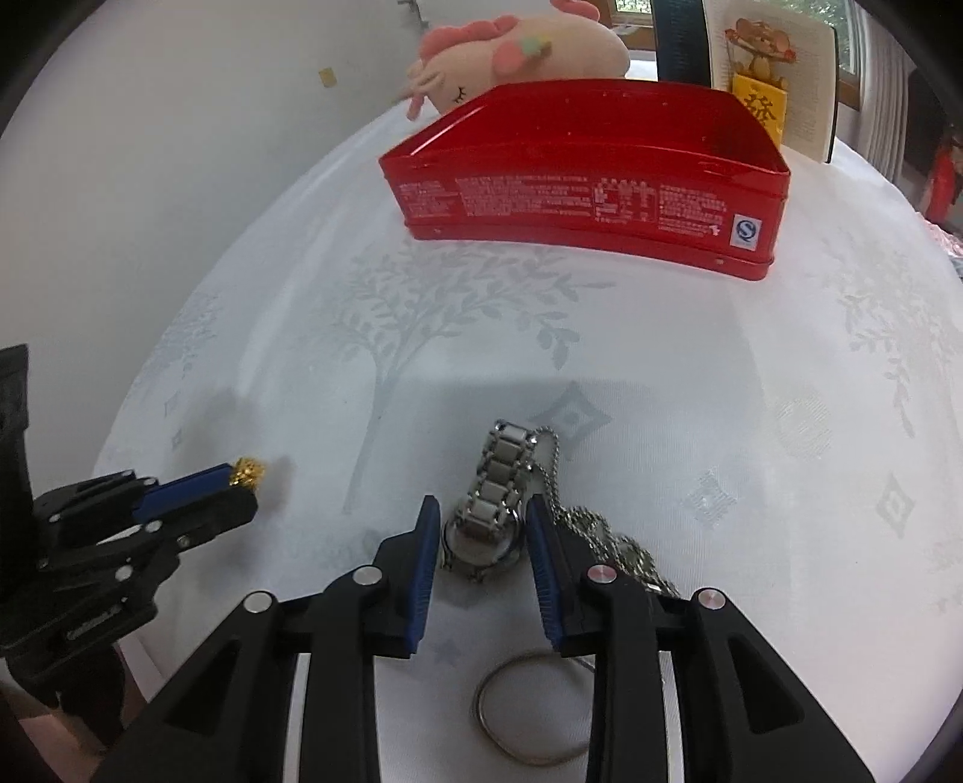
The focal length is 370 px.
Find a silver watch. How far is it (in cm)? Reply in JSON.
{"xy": [483, 536], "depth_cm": 11.9}
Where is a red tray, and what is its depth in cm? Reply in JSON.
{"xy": [660, 170], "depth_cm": 13.3}
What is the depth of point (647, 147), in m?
0.127
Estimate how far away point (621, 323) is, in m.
0.162
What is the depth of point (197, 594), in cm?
14.6
